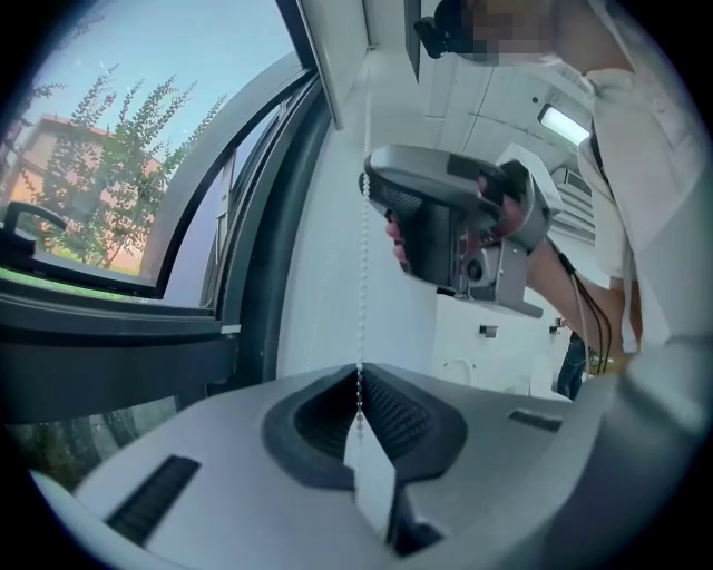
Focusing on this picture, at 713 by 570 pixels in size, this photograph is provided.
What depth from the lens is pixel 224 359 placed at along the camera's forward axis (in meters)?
0.192

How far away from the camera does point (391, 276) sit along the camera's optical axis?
237 mm

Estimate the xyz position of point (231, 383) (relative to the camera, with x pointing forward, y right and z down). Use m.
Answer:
(0.208, -0.201, 0.162)

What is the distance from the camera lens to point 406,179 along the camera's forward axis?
9.6 centimetres

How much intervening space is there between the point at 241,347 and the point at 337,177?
1.107 feet

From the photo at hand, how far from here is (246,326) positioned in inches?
8.70

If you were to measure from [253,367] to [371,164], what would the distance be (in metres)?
0.285

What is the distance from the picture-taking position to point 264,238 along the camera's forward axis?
0.789ft

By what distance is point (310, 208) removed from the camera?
281mm

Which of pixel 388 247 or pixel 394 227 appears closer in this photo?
pixel 394 227

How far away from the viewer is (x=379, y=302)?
233 mm

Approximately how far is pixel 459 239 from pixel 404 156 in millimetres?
80

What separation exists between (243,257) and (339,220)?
0.158m

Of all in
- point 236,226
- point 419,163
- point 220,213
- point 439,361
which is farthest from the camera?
point 439,361

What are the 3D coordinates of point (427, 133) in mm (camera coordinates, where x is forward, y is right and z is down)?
(279, 155, -330)

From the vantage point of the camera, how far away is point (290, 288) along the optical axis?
10.22 inches

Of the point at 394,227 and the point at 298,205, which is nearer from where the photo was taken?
the point at 394,227
